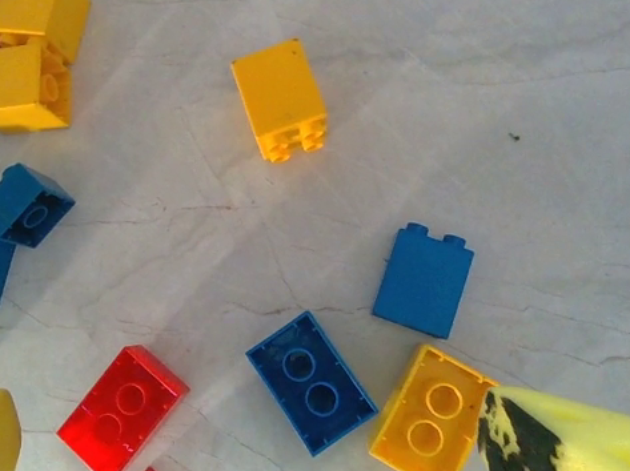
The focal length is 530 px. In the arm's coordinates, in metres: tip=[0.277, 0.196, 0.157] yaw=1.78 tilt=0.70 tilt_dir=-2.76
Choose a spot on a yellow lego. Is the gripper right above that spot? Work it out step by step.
Yellow lego: at (432, 419)
Going straight down, the gripper lands at: (290, 374)
Error right in the picture ≈ 0.055 m
Error up in the picture ≈ -0.017 m
Picture right, in the arm's axes = (cos(yaw), sin(yaw)) = (cos(1.78), sin(1.78)) = (-0.208, 0.978)
Picture up, in the arm's axes = (-sin(yaw), cos(yaw)) = (-0.978, -0.208)
Move = error right × picture right + error up × picture up = 0.055 × (-0.208, 0.978) + (-0.017) × (-0.978, -0.208) = (0.005, 0.057) m
Goal = tip + move = (0.277, 0.196) + (0.005, 0.057) = (0.282, 0.253) m
Length of the move = √(0.005² + 0.057²) = 0.057 m
Lined up (within 0.02 m)? 0.057 ≥ 0.02, so no
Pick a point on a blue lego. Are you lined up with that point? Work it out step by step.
Blue lego: at (311, 379)
Going straight down, the gripper lands at: (290, 374)
Error right in the picture ≈ 0.008 m
Error up in the picture ≈ -0.002 m
Picture right, in the arm's axes = (cos(yaw), sin(yaw)) = (cos(1.78), sin(1.78)) = (-0.208, 0.978)
Picture up, in the arm's axes = (-sin(yaw), cos(yaw)) = (-0.978, -0.208)
Move = error right × picture right + error up × picture up = 0.008 × (-0.208, 0.978) + (-0.002) × (-0.978, -0.208) = (0.000, 0.008) m
Goal = tip + move = (0.277, 0.196) + (0.000, 0.008) = (0.277, 0.204) m
Length of the move = √(0.000² + 0.008²) = 0.008 m
Lined up (within 0.02 m)? 0.008 < 0.02, so yes
